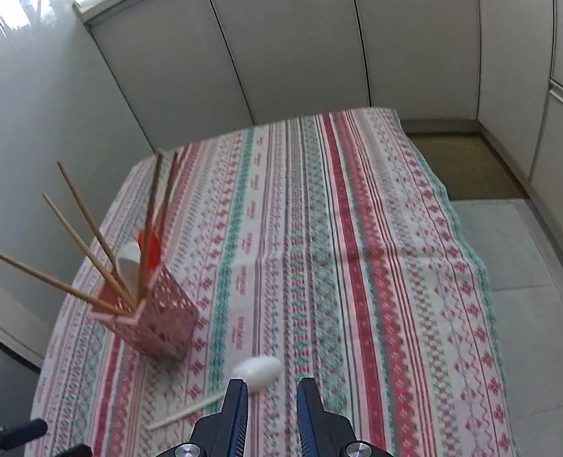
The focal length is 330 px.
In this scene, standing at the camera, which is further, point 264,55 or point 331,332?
point 264,55

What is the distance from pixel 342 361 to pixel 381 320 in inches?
2.41

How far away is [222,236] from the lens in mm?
481

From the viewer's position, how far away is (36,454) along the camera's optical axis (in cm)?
27.2

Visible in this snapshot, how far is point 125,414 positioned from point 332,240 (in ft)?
1.100

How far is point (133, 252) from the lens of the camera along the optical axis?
309 mm

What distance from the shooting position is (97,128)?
0.878 meters

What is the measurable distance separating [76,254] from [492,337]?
2.858 feet

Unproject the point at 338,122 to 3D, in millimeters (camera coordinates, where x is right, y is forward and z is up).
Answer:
(114, 648, 220)

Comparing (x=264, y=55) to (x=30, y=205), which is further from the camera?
(x=264, y=55)

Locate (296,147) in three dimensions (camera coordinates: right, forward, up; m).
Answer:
(0.027, 0.611, 0.153)

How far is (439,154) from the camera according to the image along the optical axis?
41.34 inches

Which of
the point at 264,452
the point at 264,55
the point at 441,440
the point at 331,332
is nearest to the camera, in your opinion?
the point at 441,440

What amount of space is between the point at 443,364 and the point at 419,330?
1.78 inches

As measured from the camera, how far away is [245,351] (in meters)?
0.336

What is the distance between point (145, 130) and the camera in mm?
1141

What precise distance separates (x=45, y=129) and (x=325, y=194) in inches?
27.89

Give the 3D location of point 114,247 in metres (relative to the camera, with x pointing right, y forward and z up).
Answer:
(-0.295, 0.536, -0.022)

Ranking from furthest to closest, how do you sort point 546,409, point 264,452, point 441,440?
point 546,409, point 264,452, point 441,440

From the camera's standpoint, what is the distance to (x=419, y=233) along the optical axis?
1.301 ft

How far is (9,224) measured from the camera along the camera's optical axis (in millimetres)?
532

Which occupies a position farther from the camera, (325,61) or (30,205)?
(325,61)

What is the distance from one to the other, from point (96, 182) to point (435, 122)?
113.5cm
